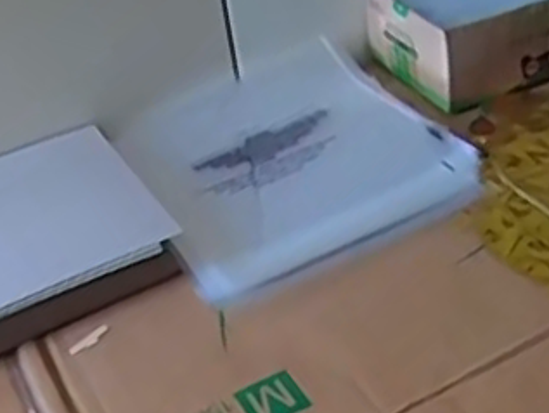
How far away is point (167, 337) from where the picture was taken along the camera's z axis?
0.610 m

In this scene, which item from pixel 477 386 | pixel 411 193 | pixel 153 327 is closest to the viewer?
pixel 477 386

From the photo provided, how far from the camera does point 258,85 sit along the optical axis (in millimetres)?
819

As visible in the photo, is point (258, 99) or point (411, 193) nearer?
point (411, 193)

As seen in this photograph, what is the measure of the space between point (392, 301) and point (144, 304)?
15.7 cm

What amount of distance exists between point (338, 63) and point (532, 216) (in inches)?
9.41

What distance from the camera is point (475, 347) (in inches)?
22.37

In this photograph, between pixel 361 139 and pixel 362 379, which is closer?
pixel 362 379

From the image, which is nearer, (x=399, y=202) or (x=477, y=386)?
(x=477, y=386)

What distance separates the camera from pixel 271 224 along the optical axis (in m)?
0.672

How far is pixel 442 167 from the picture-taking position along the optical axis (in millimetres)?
691

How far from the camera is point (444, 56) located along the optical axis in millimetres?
741

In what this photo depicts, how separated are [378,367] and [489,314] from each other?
7.7 cm

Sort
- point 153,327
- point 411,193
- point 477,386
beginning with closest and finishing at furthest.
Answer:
point 477,386 < point 153,327 < point 411,193

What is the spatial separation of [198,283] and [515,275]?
20.0cm

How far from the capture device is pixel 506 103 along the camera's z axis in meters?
0.768

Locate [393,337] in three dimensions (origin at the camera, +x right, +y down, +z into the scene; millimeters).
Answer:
(71, 77, 586)

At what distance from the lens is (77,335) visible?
0.623 meters

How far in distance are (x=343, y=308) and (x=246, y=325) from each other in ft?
0.198

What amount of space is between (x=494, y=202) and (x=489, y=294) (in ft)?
0.293

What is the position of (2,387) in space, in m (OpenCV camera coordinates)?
(-0.162, 0.108, 0.597)

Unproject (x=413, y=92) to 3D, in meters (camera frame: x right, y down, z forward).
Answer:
(0.113, -0.092, 0.800)

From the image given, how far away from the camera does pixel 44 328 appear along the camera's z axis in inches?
24.83
